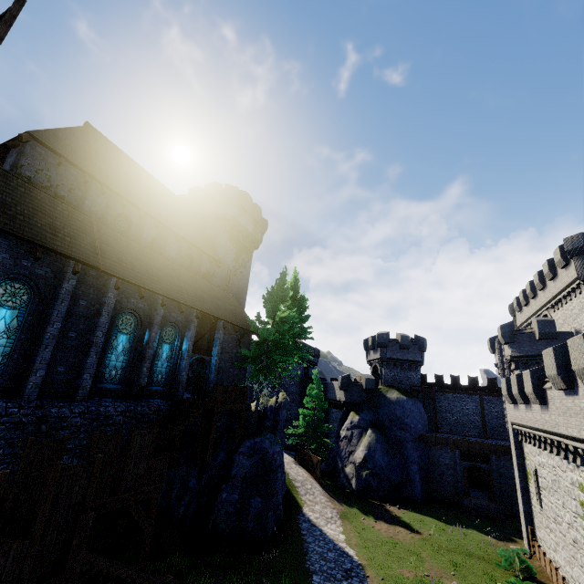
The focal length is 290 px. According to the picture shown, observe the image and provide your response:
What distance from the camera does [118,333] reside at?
1526 cm

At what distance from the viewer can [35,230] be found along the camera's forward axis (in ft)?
39.5

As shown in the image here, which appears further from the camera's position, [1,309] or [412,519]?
[412,519]

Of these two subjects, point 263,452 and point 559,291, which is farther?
point 559,291

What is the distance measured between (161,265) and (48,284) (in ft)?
22.9

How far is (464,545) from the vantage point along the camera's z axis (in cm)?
2022

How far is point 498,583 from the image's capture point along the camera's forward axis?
16.3 metres

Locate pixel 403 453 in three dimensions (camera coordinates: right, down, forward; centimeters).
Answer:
(1171, 1687, 3058)

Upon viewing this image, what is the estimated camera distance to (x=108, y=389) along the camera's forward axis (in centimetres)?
1439

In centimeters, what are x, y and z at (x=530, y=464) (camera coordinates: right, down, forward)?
(1660, 1203, 2031)

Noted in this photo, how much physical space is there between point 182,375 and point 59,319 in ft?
25.9

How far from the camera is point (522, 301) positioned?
3691 cm

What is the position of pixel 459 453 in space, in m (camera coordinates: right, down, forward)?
(16.98, 16.33, 29.61)

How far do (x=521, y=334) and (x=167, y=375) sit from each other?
3244 centimetres

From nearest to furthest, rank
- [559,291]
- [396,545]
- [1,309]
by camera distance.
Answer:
[1,309] < [396,545] < [559,291]

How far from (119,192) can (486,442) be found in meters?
38.8

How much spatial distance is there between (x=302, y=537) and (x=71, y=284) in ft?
68.2

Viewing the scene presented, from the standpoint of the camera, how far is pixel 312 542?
748 inches

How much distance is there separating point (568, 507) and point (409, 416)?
1817cm

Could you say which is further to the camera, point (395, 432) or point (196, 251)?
point (395, 432)

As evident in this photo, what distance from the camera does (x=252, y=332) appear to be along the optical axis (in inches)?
1056

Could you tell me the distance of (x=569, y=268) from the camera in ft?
84.3

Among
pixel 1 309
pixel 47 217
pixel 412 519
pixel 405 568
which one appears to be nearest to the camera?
pixel 1 309
